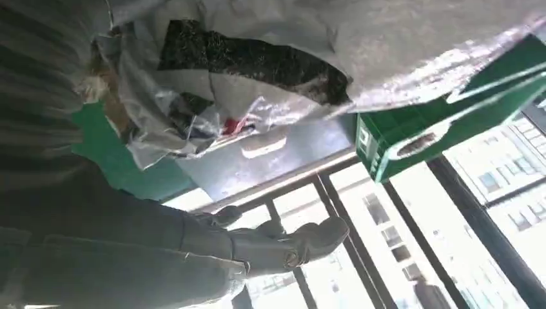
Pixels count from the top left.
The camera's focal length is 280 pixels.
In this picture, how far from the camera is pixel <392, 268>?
About 250 centimeters.
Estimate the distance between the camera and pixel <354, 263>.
About 257 centimeters.
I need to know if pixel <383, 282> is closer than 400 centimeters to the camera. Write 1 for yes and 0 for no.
1
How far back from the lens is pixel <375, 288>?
About 244 centimeters.
